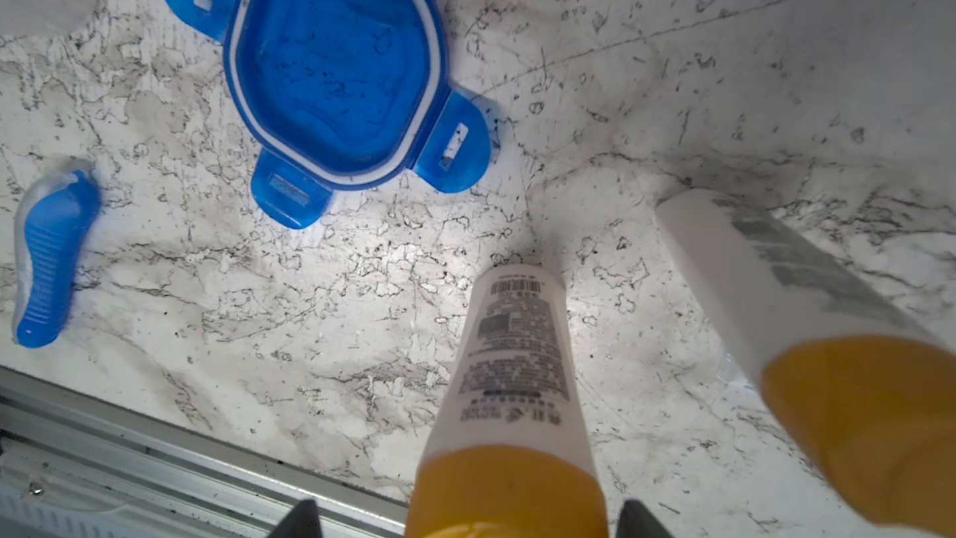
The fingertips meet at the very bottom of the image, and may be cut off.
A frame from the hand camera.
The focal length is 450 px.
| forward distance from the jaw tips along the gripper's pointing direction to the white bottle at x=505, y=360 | 0.040 m |
